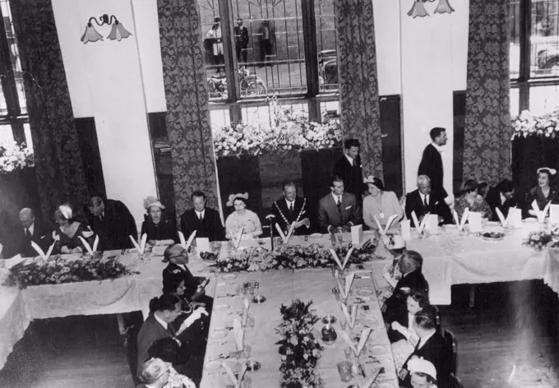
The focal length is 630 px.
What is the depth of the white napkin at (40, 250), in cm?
667.2
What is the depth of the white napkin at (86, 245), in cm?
681.6
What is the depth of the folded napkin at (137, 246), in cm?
668.4
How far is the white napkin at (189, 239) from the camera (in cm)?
668.8
